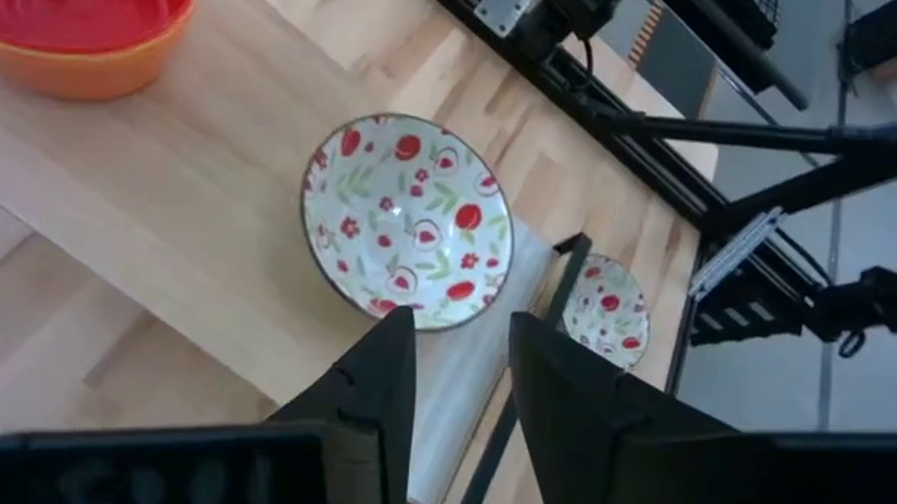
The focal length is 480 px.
Q1. Up or down, in the image from the gripper's camera, to point the fingers at the plain orange mini bowl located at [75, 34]?
(1) down
(2) up
A1. 2

Q2. depth of the plain orange mini bowl
(1) 25.1 cm
(2) 53.0 cm
(3) 112.1 cm
(4) 11.9 cm
A2. 1

Q3. In order to align with the plain orange mini bowl, should the arm translate left or right?
(1) right
(2) left
A3. 2

